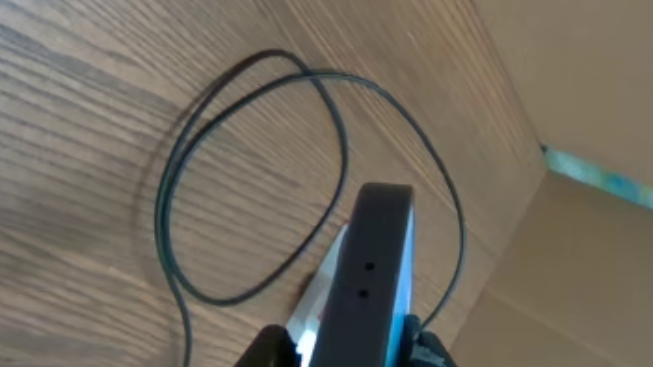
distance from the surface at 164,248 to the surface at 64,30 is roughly 0.170 m
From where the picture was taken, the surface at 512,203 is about 0.882 m away.
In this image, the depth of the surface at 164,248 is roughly 0.436 m.
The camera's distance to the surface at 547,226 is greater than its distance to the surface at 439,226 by 0.181 m.
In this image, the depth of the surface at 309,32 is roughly 0.459 m.
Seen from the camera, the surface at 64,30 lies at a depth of 0.328 m.
